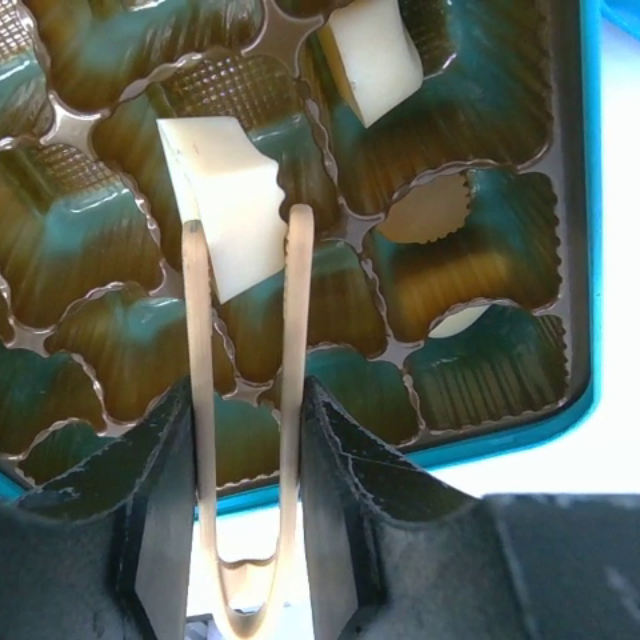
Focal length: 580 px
[request] Is the cream-white chocolate at pixel (223, 176)'s width bigger than 9.8 millimetres?
[reply] Yes
[request] wondering how long the cream-white chocolate at pixel (223, 176) is
I need it in mm.
[reply] In the real world, the longest dimension of the cream-white chocolate at pixel (223, 176) is about 33 millimetres.
